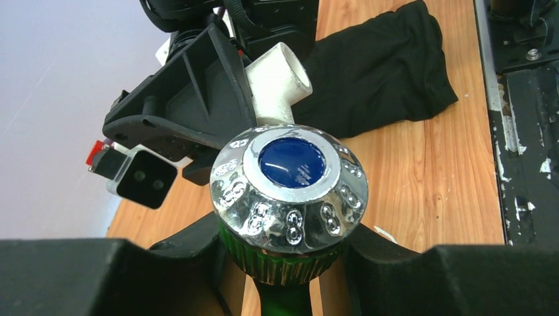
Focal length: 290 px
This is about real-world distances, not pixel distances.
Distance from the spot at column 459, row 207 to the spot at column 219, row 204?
30.7 cm
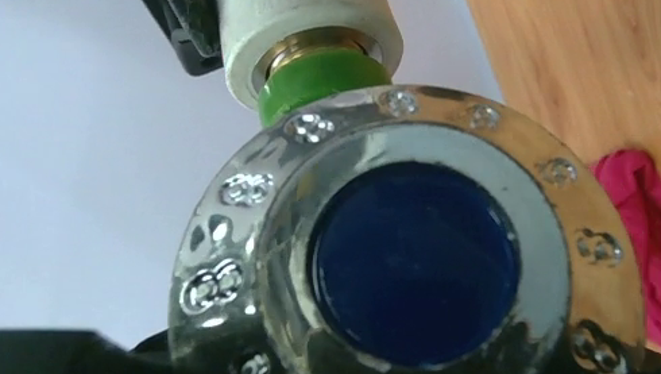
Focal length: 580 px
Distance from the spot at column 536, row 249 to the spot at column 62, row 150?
74.5 cm
